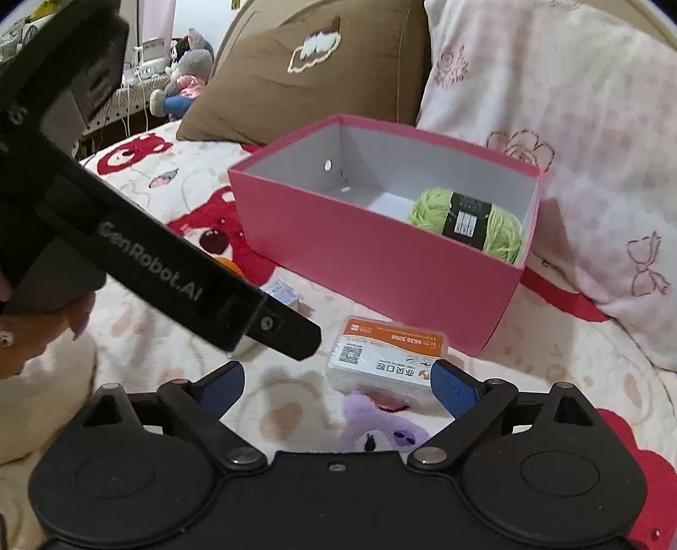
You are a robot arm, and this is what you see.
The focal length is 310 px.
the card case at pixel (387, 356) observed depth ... 233 millimeters
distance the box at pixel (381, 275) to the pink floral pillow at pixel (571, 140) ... 293 millimeters
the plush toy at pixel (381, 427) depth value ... 190 millimeters
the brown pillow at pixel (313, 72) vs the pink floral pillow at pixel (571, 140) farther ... the brown pillow
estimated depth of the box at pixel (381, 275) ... 259 millimeters
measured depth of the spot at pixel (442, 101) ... 377 millimeters
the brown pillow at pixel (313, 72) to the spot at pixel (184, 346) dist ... 500 millimeters
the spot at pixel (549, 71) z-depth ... 246 millimeters
